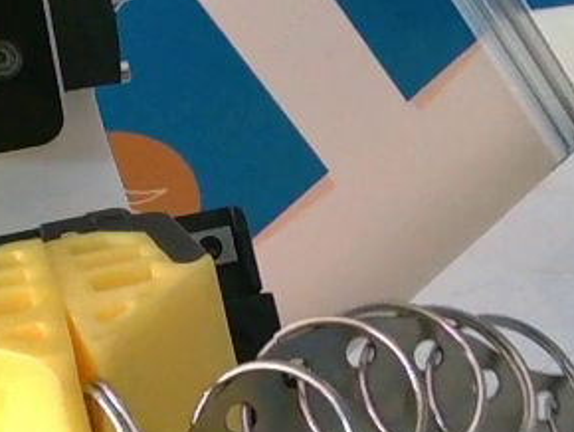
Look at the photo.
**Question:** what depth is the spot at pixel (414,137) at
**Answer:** 83.7 cm.

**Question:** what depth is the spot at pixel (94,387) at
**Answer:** 9.0 cm.

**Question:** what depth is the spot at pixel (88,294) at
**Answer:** 11.2 cm.

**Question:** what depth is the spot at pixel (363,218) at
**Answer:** 82.9 cm.

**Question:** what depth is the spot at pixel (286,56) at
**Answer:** 77.3 cm.

